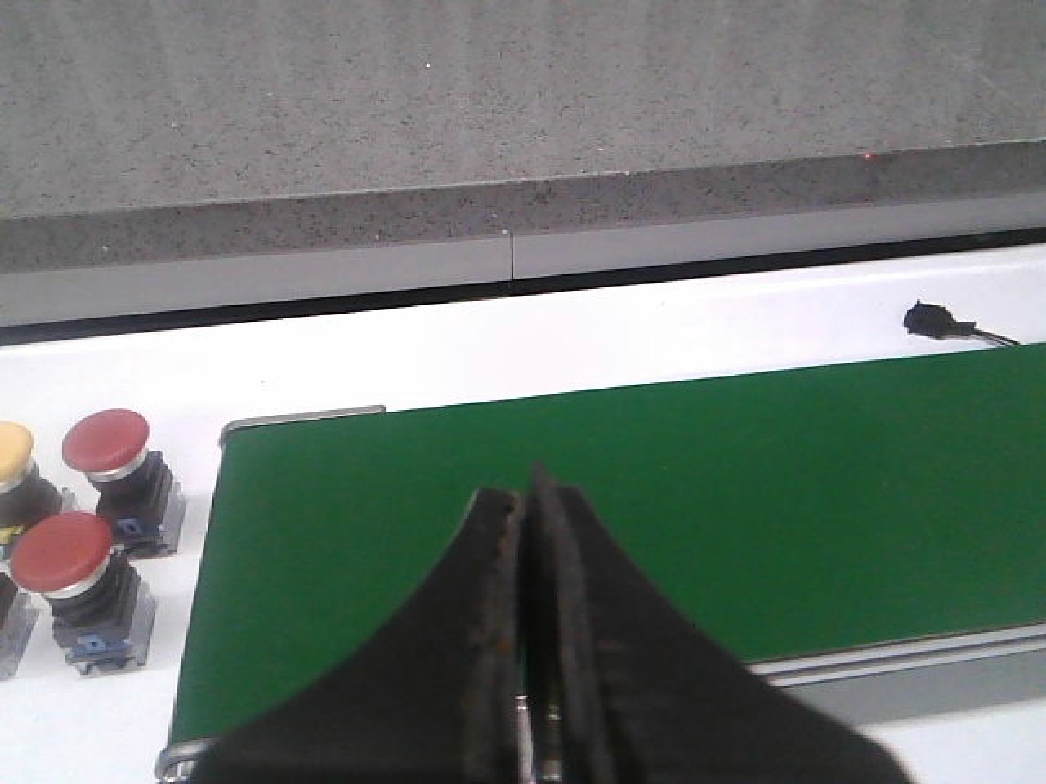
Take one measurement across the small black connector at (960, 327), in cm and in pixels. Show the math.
True size ~ 6.9 cm
Edges: (905, 315), (1012, 338)
Size in the image = sqrt((1012 - 905)**2 + (338 - 315)**2) = 109 px
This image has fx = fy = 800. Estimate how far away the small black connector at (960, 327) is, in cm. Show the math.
Depth = focal length * true size / size in the image = 800 * 6.9 / 109 = 50.6 cm
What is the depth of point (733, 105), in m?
0.583
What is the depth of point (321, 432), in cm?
39.0
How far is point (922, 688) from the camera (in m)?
0.336
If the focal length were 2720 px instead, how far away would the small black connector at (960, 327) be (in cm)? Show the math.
Depth = focal length * true size / size in the image = 2720 * 6.9 / 109 = 172.2 cm
